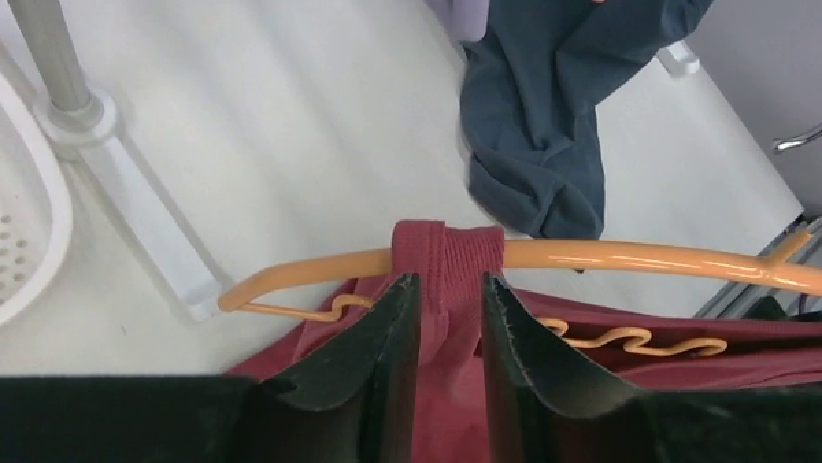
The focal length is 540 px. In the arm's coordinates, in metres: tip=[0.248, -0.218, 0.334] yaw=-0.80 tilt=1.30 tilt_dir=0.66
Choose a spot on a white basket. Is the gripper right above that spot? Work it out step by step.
White basket: at (37, 215)
Spot straight below the gripper: (310, 391)
Gap right in the picture: about -0.212 m
Gap up in the picture: about 0.116 m
Picture right, in the arm's axes = (cos(yaw), sin(yaw)) = (cos(-0.80), sin(-0.80)) = (0.697, -0.717)
Picture up, in the arm's axes = (-sin(yaw), cos(yaw)) = (0.717, 0.697)
Move = gap right * picture right + gap up * picture up = -0.212 * (0.697, -0.717) + 0.116 * (0.717, 0.697) = (-0.065, 0.233) m
New position = tip + move = (0.248, -0.218) + (-0.065, 0.233) = (0.183, 0.015) m
Length of the move = sqrt((-0.065)^2 + 0.233^2) = 0.242 m
Lined up (within 0.02 m)? 0.242 >= 0.02, so no
